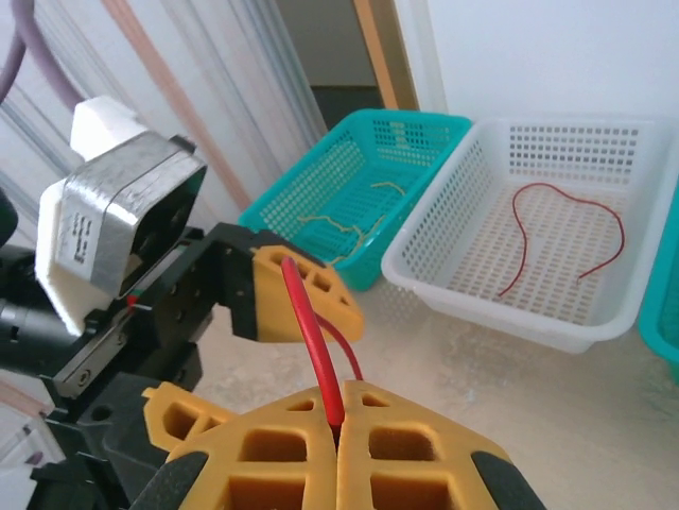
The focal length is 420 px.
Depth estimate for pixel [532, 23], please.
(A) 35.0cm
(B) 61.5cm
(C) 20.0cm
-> (B)
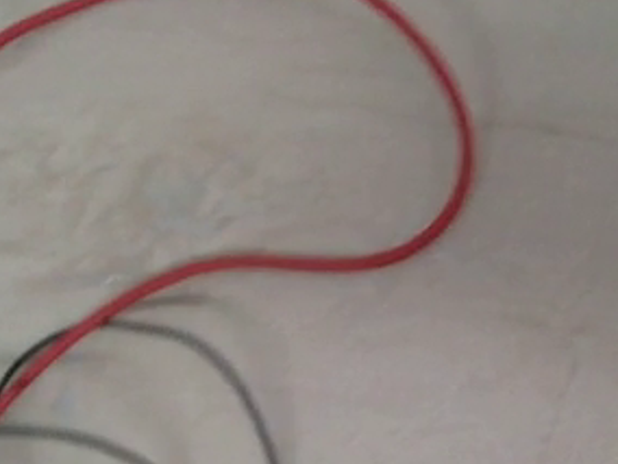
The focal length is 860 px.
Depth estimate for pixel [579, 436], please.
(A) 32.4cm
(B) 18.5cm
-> (B)
